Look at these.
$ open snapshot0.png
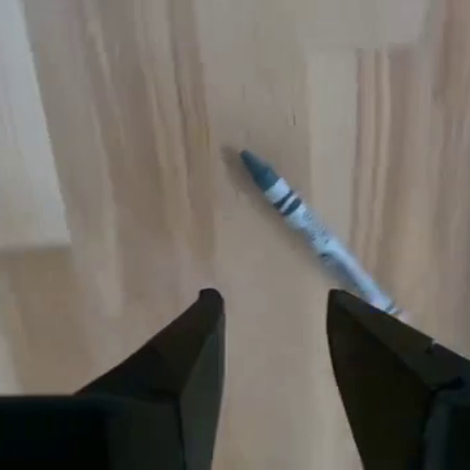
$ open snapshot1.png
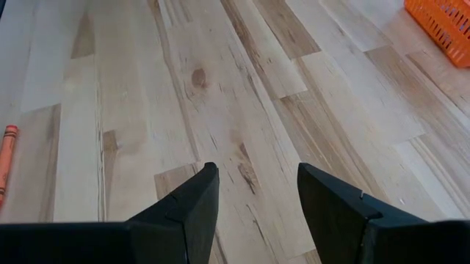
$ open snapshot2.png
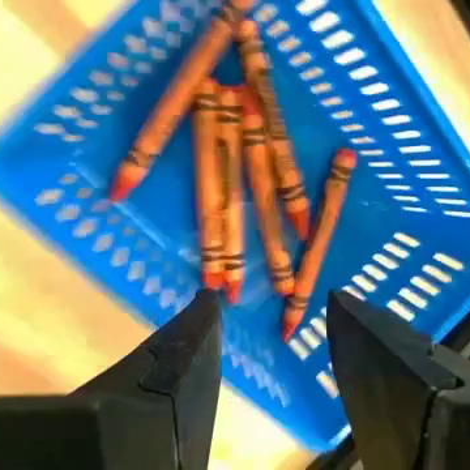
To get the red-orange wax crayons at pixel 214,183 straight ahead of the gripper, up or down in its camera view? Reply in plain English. Camera frame says up.
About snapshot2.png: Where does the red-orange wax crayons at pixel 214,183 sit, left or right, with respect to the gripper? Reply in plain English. Left, no doubt.
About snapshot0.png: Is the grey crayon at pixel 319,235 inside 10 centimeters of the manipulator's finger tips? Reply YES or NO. YES
